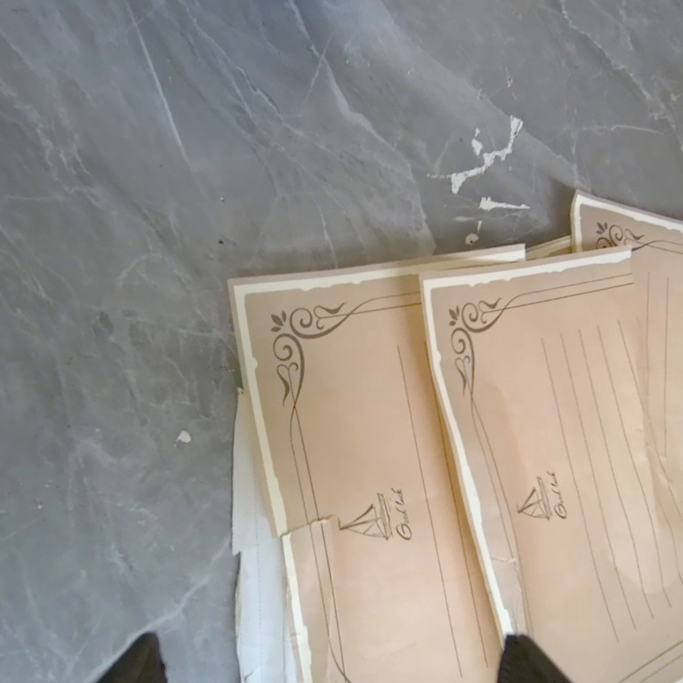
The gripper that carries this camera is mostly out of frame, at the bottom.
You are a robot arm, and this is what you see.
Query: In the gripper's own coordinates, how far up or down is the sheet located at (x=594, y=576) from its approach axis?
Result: 0.065 m down
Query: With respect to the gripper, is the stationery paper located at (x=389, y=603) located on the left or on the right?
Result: right
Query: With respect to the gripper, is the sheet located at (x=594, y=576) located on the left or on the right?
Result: right
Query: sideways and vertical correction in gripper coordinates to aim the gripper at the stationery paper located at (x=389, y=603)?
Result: 0.024 m right, 0.057 m down
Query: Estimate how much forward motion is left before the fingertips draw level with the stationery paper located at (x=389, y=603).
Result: approximately 0.062 m
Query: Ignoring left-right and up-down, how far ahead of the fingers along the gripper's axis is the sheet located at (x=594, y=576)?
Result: approximately 0.082 m
